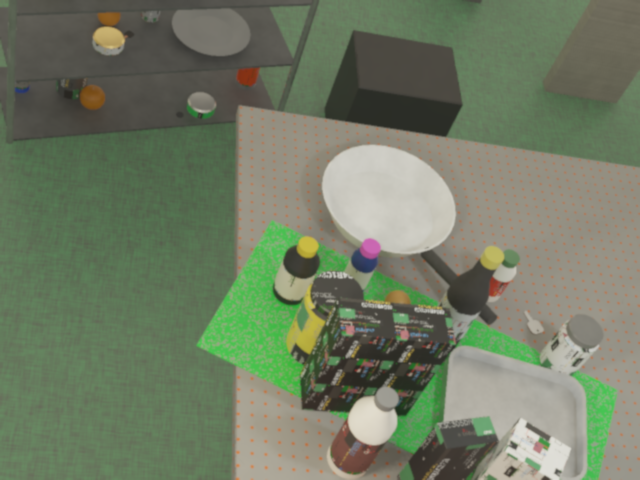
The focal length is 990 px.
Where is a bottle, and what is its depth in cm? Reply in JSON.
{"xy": [363, 434], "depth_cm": 131.7}
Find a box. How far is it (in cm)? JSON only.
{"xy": [451, 450], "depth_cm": 129.3}
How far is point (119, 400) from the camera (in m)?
2.381
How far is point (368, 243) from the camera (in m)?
1.543
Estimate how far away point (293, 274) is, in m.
1.508
